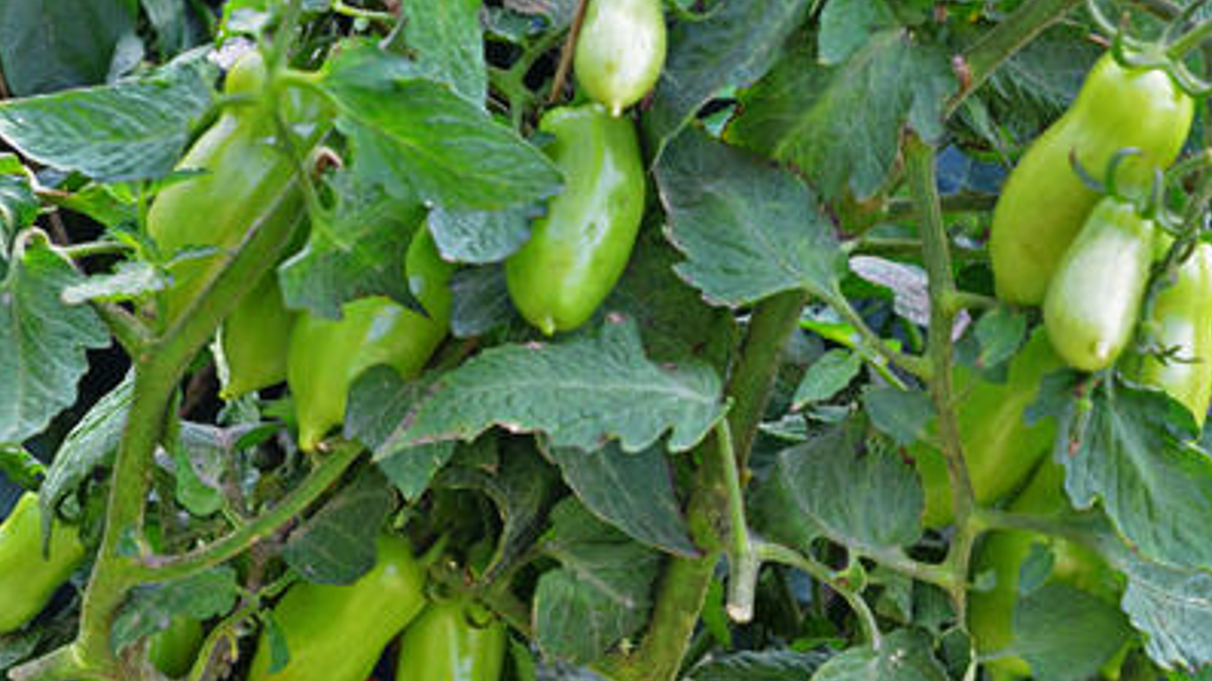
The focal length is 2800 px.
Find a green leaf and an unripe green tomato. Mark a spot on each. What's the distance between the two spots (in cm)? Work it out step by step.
Green leaf: pixel (551, 398), depth ≈ 81.4 cm
Unripe green tomato: pixel (221, 187), depth ≈ 84.2 cm
Difference across the image ≈ 12.1 cm
Depth difference = 84.2 − 81.4 = 2.8 cm
Total distance = √(difference across the image² + depth difference²) = √(12.1² + 2.8²) = 12.4 cm
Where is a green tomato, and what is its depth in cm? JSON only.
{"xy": [1070, 148], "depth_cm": 79.4}
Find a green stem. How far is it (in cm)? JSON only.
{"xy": [694, 572], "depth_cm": 92.0}
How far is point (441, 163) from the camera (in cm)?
78.3
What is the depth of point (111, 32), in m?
1.19
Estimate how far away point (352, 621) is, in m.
0.97
